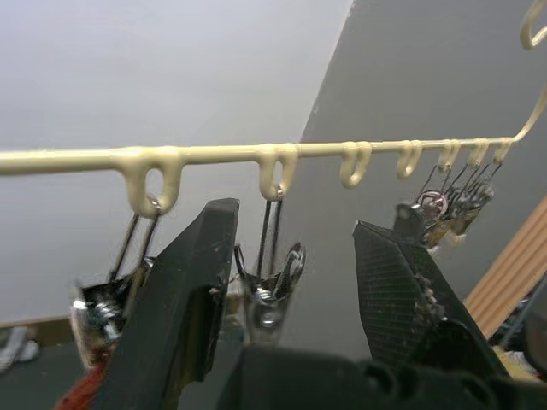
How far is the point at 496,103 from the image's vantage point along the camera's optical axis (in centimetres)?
51.1

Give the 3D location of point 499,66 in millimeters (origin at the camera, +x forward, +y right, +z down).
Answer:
(505, 348, -211)

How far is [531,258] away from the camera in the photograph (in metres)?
0.37

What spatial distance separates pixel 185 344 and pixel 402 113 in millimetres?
699

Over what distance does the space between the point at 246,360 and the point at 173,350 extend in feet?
0.04

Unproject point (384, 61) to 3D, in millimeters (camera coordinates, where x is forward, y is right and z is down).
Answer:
(699, 234, -300)

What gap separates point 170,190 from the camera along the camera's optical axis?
0.10 meters

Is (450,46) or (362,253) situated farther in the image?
(450,46)

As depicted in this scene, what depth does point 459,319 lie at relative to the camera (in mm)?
63

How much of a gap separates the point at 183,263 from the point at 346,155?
0.234 ft

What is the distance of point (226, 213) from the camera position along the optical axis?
87 millimetres

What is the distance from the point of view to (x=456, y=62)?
56.4 centimetres

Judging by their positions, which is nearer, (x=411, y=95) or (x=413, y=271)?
(x=413, y=271)

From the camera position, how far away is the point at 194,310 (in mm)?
64

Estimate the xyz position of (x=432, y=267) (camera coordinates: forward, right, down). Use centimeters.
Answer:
(7.5, 3.6, 1.4)

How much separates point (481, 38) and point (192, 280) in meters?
0.64

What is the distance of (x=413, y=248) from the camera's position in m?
0.08

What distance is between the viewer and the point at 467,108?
0.55 meters

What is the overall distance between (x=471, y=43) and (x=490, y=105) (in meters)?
0.11

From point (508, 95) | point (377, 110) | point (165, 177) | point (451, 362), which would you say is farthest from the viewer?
point (377, 110)

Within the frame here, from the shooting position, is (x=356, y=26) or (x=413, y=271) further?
(x=356, y=26)

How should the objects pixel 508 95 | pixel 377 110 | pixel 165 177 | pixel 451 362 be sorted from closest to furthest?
pixel 451 362, pixel 165 177, pixel 508 95, pixel 377 110
